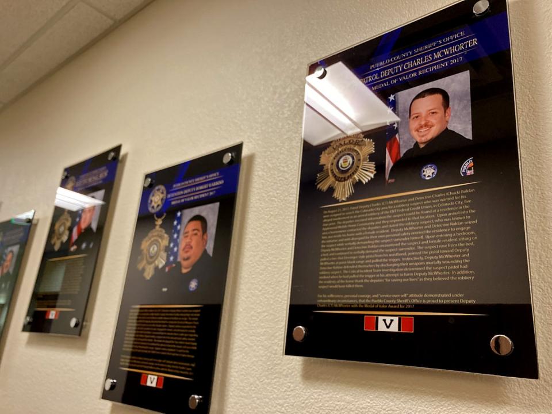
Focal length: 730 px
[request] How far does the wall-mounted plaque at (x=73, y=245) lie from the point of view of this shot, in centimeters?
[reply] 161.3cm
